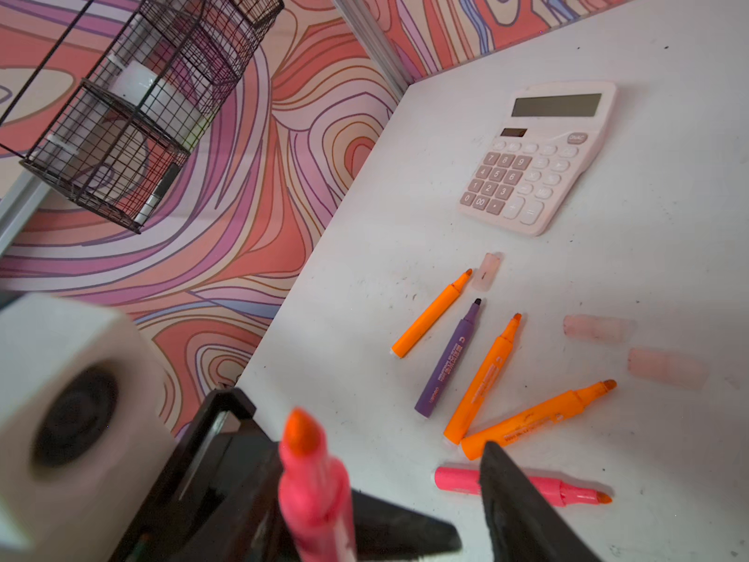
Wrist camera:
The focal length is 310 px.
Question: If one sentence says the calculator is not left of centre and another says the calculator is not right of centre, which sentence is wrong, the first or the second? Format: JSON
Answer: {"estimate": "the second"}

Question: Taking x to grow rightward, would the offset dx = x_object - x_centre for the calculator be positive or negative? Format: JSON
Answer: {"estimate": "positive"}

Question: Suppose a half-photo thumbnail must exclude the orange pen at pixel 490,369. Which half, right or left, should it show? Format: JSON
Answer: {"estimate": "left"}

